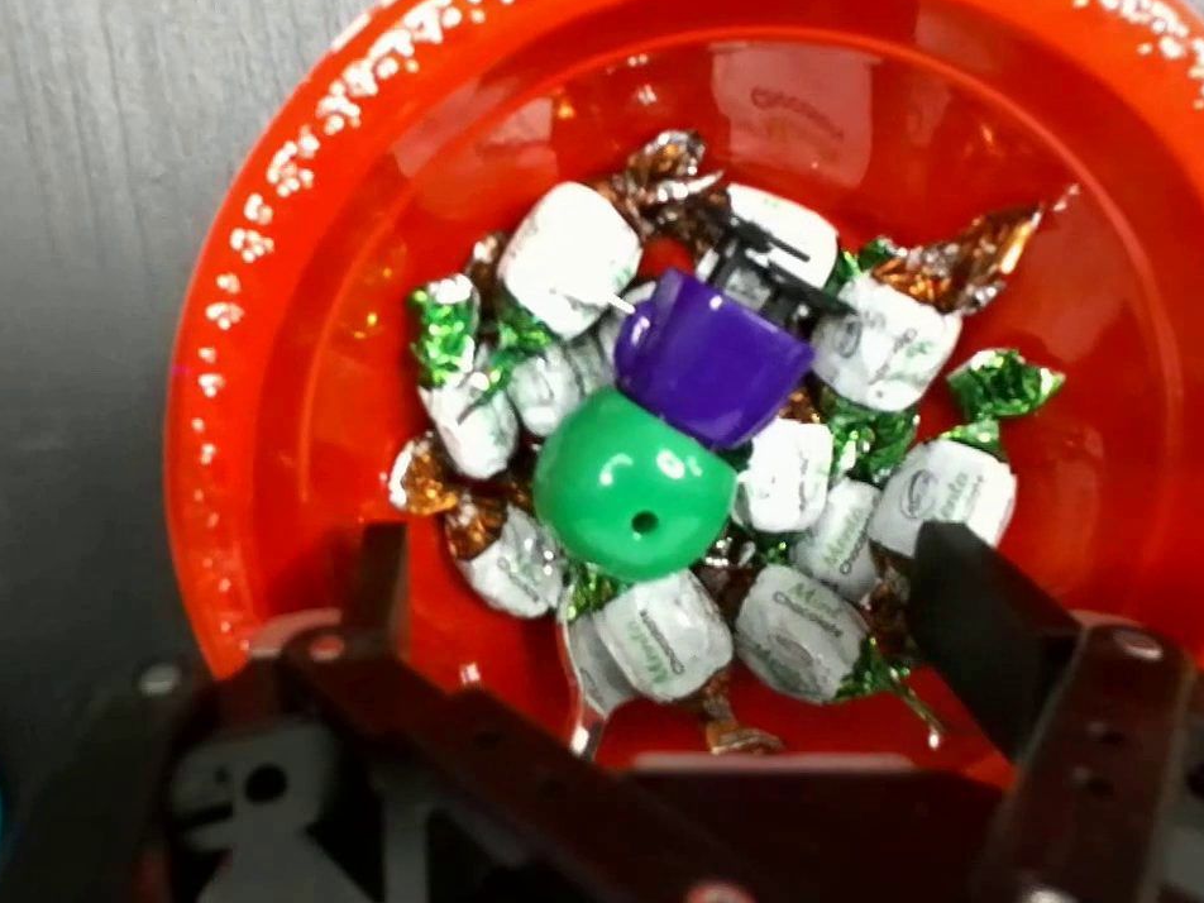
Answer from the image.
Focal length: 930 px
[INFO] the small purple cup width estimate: 1.1 inches
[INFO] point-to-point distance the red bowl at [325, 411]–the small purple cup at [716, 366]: 2.5 inches
